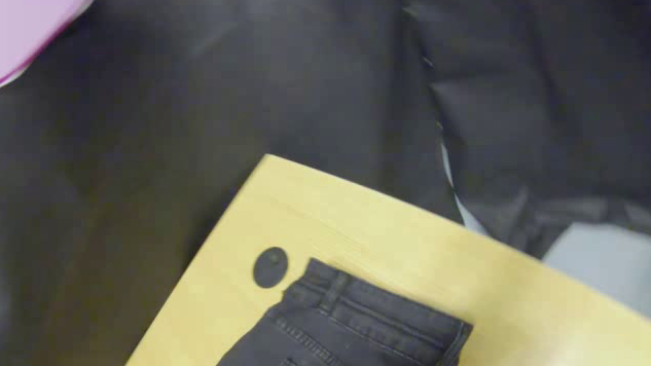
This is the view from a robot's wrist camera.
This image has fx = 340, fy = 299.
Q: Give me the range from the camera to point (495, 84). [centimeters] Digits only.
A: 57.8
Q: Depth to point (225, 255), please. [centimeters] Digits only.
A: 42.2
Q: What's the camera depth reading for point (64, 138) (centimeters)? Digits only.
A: 28.1
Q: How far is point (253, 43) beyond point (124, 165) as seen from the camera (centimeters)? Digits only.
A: 6.5
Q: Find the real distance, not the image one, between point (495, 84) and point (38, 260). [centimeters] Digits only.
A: 81.6
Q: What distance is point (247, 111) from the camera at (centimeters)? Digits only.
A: 45.2
